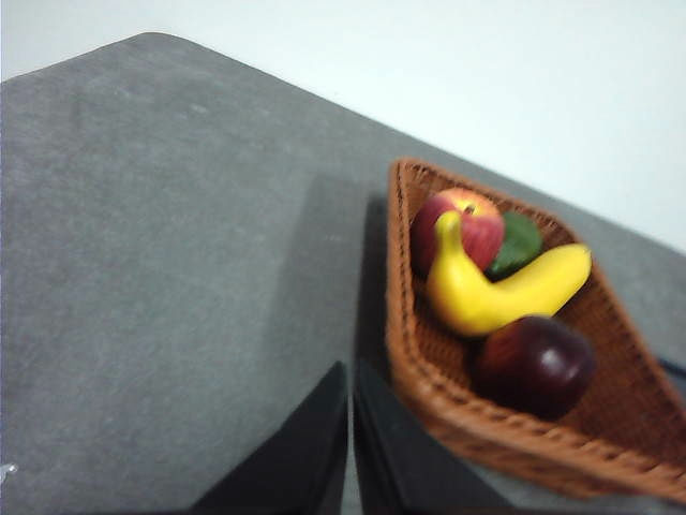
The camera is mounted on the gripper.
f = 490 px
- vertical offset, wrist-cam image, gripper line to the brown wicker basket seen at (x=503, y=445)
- down 0.103 metres
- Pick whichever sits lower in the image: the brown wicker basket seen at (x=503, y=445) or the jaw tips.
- the brown wicker basket seen at (x=503, y=445)
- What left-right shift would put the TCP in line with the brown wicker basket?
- right 0.075 metres
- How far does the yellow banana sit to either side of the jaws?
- right 0.084 metres
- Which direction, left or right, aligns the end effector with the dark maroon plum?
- right
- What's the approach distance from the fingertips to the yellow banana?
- 0.183 metres
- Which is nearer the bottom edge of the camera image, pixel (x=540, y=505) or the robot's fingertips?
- pixel (x=540, y=505)
